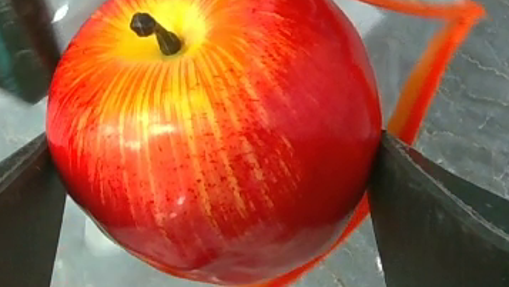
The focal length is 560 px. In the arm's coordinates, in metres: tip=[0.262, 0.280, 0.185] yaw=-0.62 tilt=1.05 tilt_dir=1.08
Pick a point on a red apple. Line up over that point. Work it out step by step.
Red apple: at (214, 103)
Where the gripper would land: (218, 146)
Error right in the image ≈ 0.008 m
Error up in the image ≈ 0.007 m
Image right, in the arm's axes = (cos(yaw), sin(yaw)) = (cos(-0.62), sin(-0.62)) = (0.814, -0.581)
Image up, in the arm's axes = (-sin(yaw), cos(yaw)) = (0.581, 0.814)
Move = error right × image right + error up × image up = 0.008 × (0.814, -0.581) + 0.007 × (0.581, 0.814) = (0.011, 0.001) m
Goal = tip + move = (0.262, 0.280) + (0.011, 0.001) = (0.273, 0.281) m
Length of the move = √(0.011² + 0.001²) = 0.011 m
Already lined up (within 0.02 m)? 0.011 < 0.02, so yes
